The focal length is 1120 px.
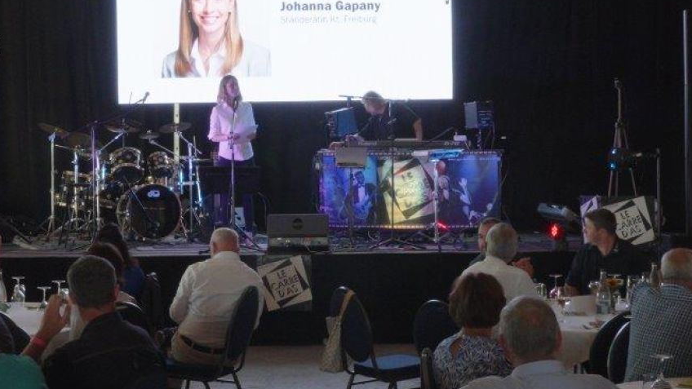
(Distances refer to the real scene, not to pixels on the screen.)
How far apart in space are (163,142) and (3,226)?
2.08 m

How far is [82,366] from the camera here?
13.0 ft

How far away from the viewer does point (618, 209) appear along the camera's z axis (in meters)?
9.22

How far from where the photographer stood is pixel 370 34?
12.2 metres

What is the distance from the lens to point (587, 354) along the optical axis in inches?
239

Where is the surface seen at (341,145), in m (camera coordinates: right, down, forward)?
(-0.04, -0.48, 10.97)

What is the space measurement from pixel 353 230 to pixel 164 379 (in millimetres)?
7364

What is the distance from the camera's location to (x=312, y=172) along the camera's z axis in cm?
1248

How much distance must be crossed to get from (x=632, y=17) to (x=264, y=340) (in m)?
6.05

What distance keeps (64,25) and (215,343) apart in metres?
6.85

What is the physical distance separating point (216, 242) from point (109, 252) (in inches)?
36.3

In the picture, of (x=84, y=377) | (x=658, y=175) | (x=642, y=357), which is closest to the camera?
(x=84, y=377)

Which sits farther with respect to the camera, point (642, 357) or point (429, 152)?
point (429, 152)

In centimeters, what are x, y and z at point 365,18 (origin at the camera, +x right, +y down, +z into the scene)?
(21, -192, 1223)

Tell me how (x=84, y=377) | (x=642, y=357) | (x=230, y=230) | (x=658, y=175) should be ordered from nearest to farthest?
(x=84, y=377) < (x=642, y=357) < (x=230, y=230) < (x=658, y=175)

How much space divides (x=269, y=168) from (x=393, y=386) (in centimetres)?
637

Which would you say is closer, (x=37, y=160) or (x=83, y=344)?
(x=83, y=344)

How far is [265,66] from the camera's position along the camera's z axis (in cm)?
1218

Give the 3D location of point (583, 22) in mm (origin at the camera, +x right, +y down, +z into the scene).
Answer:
(2701, -1965, 12877)

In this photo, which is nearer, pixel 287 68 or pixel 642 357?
pixel 642 357

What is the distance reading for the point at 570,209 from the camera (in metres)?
12.6

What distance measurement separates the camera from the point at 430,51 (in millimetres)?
12283

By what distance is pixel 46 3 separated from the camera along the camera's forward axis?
12.5 m
